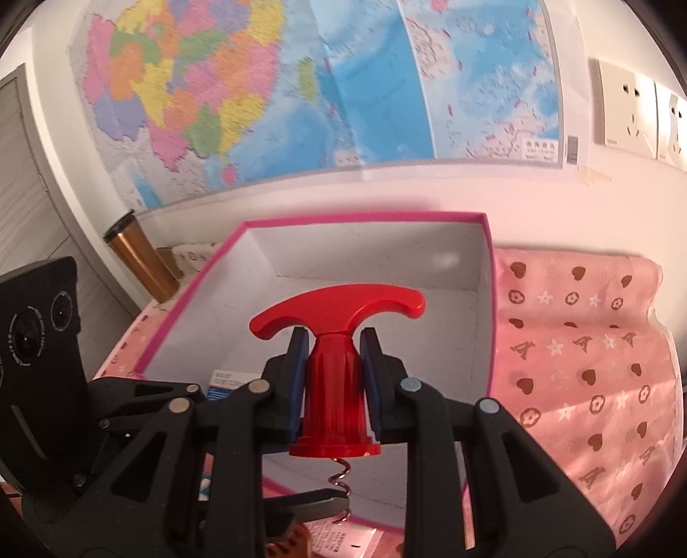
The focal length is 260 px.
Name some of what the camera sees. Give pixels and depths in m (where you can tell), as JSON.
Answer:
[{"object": "red T-handled corkscrew", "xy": [337, 343], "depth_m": 0.106}, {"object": "copper tumbler", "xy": [137, 257], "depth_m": 0.407}, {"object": "pink printed cloth", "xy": [579, 365]}, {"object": "open pink box", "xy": [365, 216], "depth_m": 0.258}]

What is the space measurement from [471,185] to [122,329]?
166.9cm

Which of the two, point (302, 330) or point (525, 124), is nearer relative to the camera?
point (302, 330)

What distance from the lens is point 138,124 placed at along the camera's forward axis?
33.4 cm

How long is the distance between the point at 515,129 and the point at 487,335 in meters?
0.177

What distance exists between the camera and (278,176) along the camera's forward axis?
12.23 inches

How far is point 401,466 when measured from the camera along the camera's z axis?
16.8 centimetres

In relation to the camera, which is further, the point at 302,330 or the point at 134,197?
the point at 134,197

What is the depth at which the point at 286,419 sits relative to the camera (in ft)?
0.225

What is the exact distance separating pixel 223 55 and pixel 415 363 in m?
0.397

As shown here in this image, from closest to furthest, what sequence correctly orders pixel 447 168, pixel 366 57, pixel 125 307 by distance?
pixel 366 57 → pixel 447 168 → pixel 125 307

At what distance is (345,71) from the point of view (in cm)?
19.2

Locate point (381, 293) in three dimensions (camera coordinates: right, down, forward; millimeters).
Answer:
(22, 11, 117)

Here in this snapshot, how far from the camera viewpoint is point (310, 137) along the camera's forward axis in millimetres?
257

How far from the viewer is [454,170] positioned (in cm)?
22.1

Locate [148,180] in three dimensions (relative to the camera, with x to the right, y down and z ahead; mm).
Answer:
(-389, -187, 434)

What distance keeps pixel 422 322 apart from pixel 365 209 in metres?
0.141

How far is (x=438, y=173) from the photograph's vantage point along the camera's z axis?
230 mm
